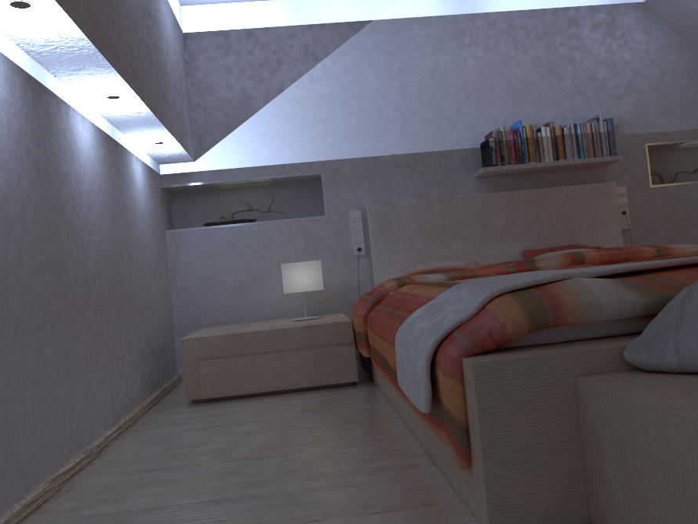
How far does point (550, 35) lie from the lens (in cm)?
458

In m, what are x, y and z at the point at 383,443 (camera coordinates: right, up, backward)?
(0.11, -0.60, -2.27)

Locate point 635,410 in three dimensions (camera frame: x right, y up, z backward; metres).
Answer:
(0.49, -0.25, -1.18)

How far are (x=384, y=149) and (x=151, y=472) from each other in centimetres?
280

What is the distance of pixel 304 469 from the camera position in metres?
2.05

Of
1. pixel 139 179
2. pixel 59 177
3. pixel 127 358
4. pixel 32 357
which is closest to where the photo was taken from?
pixel 32 357

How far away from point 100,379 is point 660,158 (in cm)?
409

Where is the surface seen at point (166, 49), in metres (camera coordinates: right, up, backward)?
(-0.97, 1.13, -3.67)

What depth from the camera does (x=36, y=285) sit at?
6.97ft

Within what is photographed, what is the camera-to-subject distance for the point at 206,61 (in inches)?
173

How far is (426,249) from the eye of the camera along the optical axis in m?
4.38

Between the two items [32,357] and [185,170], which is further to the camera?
[185,170]

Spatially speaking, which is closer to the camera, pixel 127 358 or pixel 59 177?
pixel 59 177

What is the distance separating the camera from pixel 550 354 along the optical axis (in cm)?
143

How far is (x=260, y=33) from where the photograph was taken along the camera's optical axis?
14.6ft

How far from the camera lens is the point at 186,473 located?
2.15m

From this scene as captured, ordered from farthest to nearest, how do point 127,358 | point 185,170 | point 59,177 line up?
point 185,170 > point 127,358 > point 59,177

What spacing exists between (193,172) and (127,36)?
1697mm

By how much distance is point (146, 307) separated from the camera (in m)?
3.62

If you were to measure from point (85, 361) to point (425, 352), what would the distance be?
146cm

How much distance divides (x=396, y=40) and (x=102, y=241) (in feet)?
8.19

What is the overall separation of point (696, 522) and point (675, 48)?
441 centimetres
